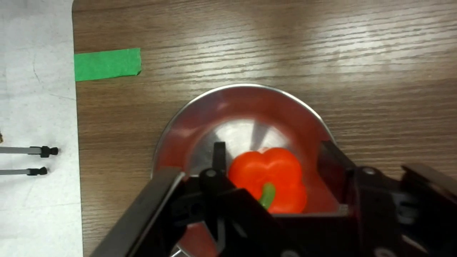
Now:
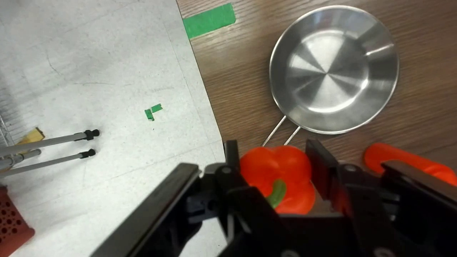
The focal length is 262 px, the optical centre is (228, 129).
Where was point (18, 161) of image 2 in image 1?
out of view
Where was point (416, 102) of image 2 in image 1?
hidden
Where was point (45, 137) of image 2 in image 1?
[3, 141]
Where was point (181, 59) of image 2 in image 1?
hidden
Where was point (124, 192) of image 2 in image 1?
[64, 224]
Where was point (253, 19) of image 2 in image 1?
[163, 77]
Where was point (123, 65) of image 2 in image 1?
hidden
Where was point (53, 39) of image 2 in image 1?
[45, 47]
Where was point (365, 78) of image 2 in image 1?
hidden
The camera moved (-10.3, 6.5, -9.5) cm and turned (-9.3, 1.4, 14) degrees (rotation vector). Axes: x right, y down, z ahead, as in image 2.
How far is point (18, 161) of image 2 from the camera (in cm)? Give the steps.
Match in image 1: out of view, so can't triangulate
Depth by eye ≈ 96.4 cm
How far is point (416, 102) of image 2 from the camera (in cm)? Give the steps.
Match in image 1: hidden, so can't triangulate
Depth by eye ≈ 30.9 cm
